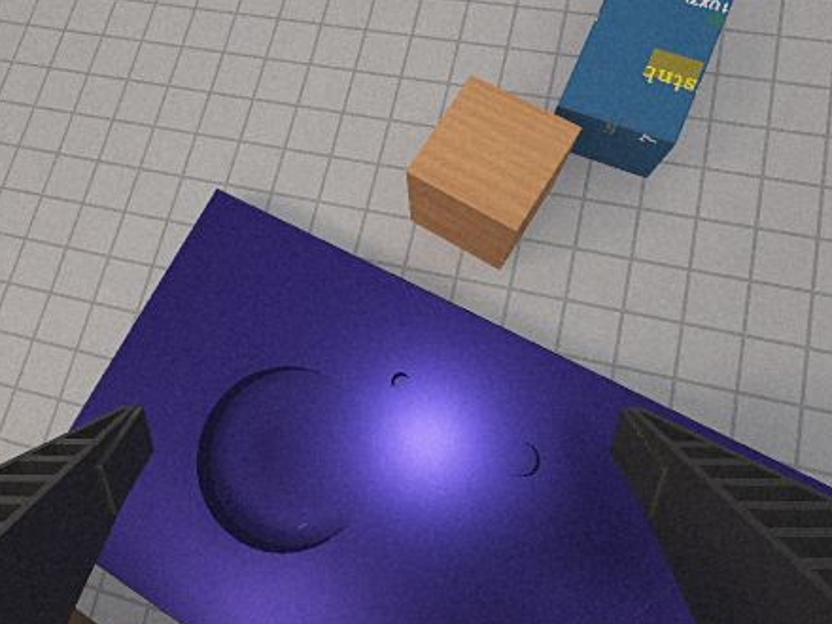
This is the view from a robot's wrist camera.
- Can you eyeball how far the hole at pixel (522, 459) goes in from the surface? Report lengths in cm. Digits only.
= 0.5
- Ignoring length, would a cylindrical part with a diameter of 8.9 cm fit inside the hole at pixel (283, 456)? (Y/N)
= N
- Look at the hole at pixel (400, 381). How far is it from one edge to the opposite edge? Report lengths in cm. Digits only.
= 0.5
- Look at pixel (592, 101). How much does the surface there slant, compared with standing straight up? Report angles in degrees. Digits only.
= 89
